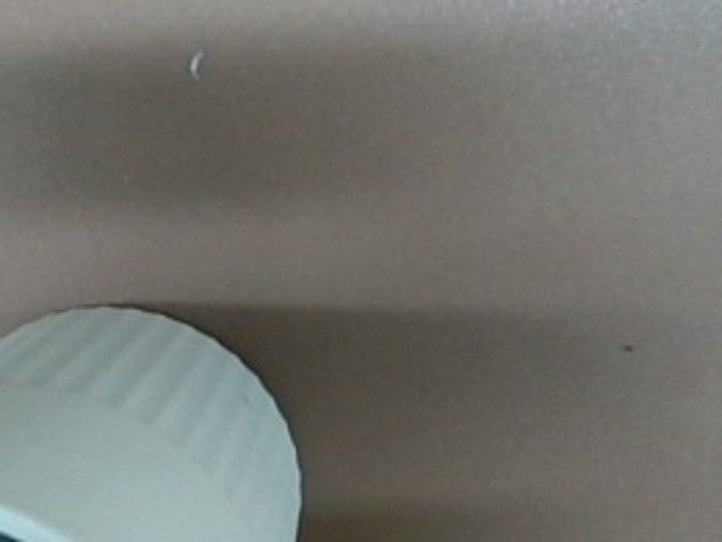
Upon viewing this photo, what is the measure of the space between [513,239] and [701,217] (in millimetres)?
36

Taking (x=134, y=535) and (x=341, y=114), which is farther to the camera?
(x=341, y=114)

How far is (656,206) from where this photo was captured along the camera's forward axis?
0.682ft

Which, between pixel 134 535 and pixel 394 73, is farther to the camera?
pixel 394 73

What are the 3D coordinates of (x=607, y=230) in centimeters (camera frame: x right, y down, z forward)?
(4.7, -0.7, 20.9)

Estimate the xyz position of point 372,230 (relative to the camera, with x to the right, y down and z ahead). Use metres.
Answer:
(0.002, -0.008, 0.212)

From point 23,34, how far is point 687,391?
5.81 inches

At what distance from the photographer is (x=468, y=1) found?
20.2 cm

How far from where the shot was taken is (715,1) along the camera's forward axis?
19.9cm

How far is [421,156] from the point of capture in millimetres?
208

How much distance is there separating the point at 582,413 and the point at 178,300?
0.09 m

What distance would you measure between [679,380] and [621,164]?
4.5cm

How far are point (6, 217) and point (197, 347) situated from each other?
0.155 feet

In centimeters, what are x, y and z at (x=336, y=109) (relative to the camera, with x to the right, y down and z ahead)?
(-0.5, -3.0, 20.7)

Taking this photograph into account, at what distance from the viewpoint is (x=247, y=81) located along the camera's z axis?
0.21 metres

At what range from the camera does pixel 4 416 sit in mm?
153

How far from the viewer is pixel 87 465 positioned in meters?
0.15

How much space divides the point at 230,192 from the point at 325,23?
0.121ft

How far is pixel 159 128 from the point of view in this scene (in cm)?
21.0

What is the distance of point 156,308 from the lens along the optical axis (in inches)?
8.59
